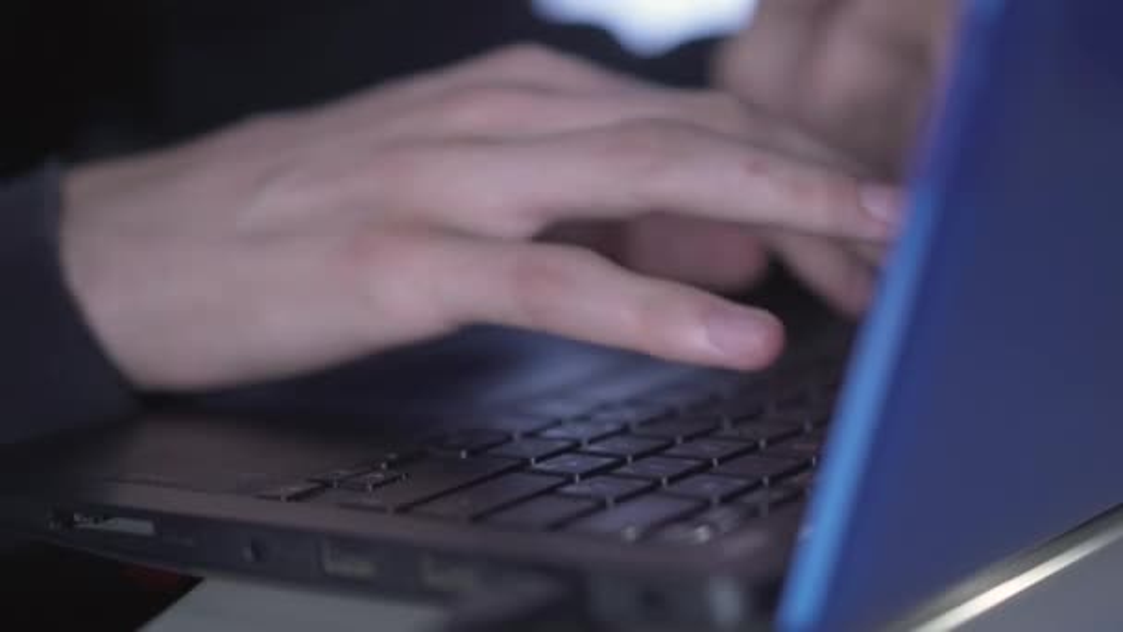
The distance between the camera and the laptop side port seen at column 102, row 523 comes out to forty-five centimetres.
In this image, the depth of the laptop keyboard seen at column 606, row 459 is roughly forty-five centimetres.
